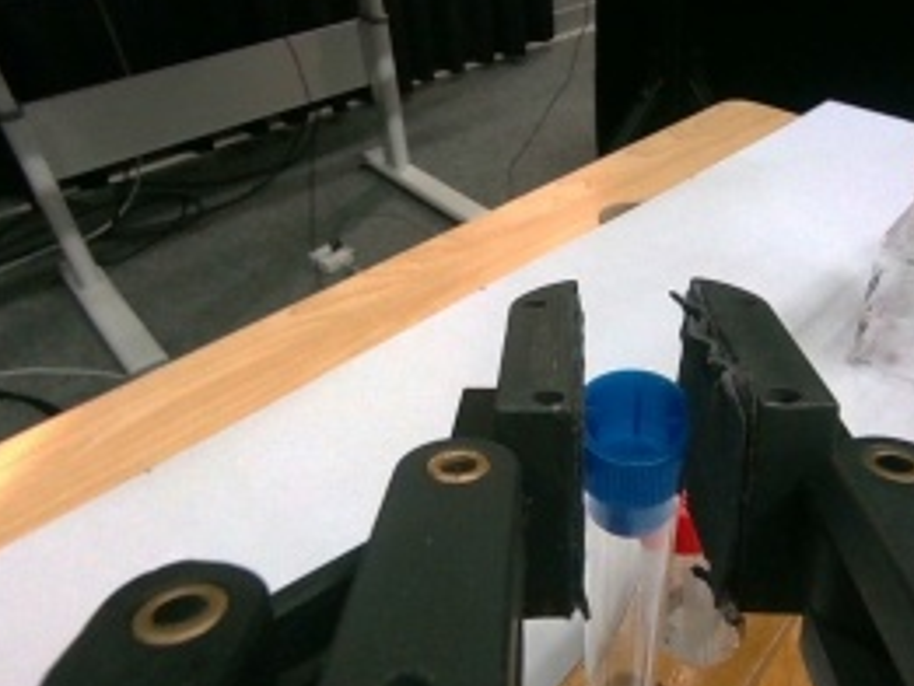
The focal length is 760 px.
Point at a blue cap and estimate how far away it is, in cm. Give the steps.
Location: (635, 400)
Endpoints: (637, 372), (637, 533)
Apparent size = 533 − 372 = 161 px
Real size ≈ 2.0 cm
Depth = focal length × real size ÷ apparent size = 760 × 2.0 ÷ 161 = 9.4 cm
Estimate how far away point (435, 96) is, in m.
2.384
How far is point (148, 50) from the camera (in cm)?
175.7
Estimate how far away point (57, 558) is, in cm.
30.7
